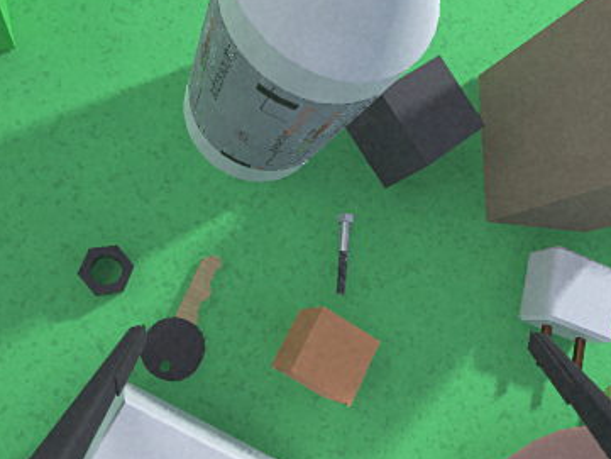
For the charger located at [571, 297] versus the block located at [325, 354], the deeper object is the charger.
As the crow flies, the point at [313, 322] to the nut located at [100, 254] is 8cm.
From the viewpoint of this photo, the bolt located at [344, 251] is 21cm away.
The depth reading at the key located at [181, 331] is 18cm.
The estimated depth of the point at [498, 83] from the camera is 24cm.
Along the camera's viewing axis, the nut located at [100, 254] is 17cm out.
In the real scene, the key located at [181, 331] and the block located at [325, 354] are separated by 5cm, point to point.
